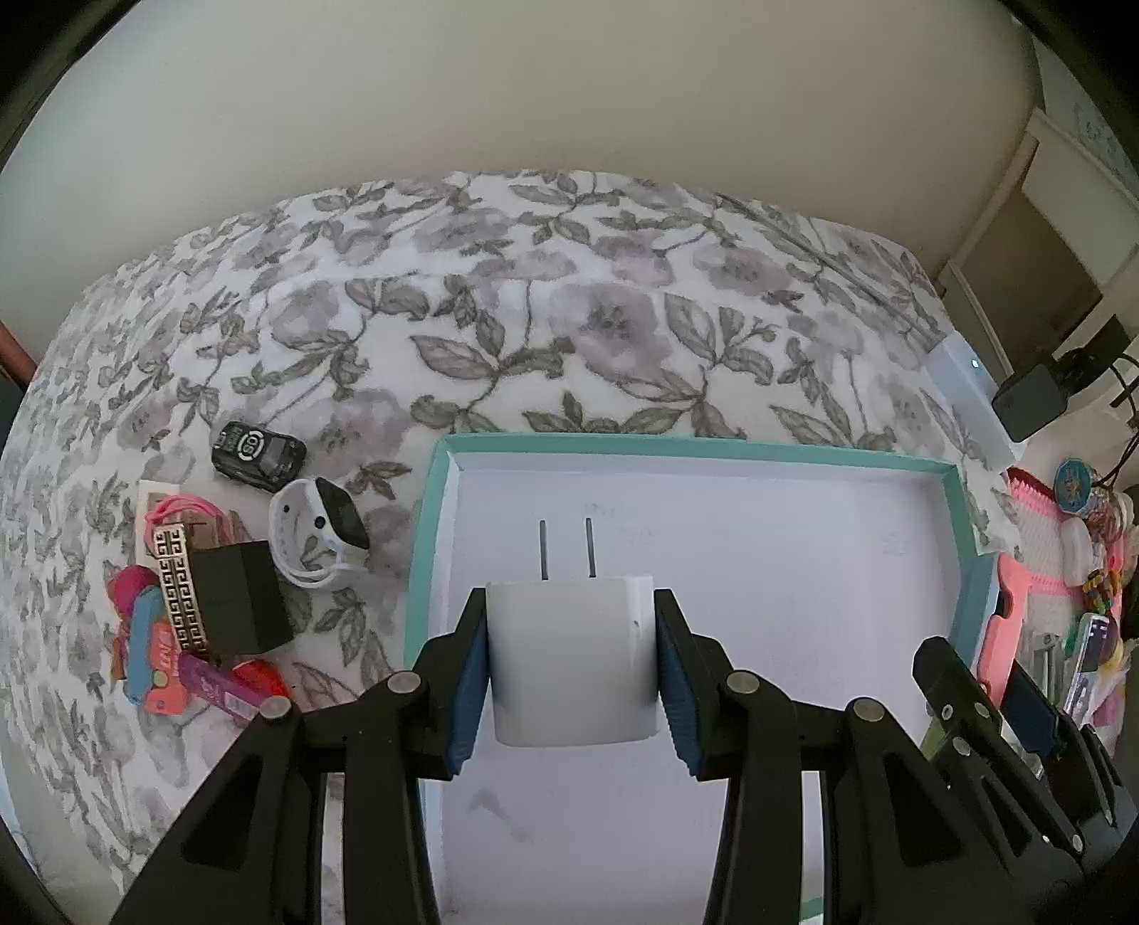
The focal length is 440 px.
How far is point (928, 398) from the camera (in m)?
0.241
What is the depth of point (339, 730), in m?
0.067
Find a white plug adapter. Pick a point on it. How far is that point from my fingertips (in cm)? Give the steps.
Where the fingertips would meet: pixel (566, 602), depth ≈ 13.1 cm
White plug adapter: pixel (571, 647), depth ≈ 9.6 cm
Forward = object depth − fingertip depth = 9.6 − 13.1 = -3.5 cm
Right of the fingertips ≈ 0.1 cm
Down from the fingertips ≈ 0.2 cm
Straight-line distance = √(forward² + right² + down²) = √((-3.5)² + 0.1² + 0.2²) = 3.5 cm
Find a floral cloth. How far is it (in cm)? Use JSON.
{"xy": [374, 319], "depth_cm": 24.9}
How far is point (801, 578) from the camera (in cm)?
19.1
